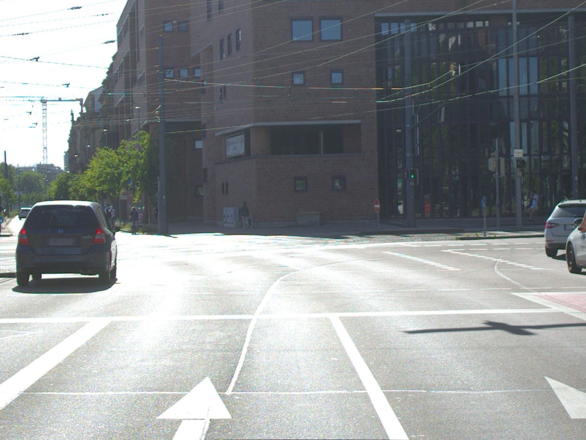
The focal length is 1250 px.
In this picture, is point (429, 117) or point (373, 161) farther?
point (373, 161)

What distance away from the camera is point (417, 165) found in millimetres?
70799

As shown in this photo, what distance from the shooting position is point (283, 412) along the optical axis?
29.2 ft

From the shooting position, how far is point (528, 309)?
1700 centimetres

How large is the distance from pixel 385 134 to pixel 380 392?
6930cm

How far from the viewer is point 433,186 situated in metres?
77.6

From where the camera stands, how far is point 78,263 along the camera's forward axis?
21653 millimetres

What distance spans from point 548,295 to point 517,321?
392 cm

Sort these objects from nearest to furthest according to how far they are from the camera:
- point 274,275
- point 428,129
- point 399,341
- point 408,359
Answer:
1. point 408,359
2. point 399,341
3. point 274,275
4. point 428,129

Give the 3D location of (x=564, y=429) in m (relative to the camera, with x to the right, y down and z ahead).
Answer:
(1.81, 1.38, 8.35)

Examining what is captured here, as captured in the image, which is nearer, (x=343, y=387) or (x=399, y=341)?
(x=343, y=387)

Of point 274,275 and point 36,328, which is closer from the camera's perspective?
point 36,328

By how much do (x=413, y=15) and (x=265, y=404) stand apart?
71.2 meters

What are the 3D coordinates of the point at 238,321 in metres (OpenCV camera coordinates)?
(-0.68, 1.25, 15.62)

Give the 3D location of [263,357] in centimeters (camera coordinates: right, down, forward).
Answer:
(-28, 130, 1195)

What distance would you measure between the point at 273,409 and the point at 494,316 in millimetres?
7304

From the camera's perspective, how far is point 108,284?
22269 millimetres

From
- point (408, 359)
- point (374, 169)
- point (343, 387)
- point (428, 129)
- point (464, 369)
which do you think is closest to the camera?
point (343, 387)

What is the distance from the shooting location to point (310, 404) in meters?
9.26

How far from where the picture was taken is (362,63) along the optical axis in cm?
7856

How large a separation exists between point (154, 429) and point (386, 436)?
1546mm

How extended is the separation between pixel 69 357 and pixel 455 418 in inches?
186

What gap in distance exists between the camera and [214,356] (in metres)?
12.1
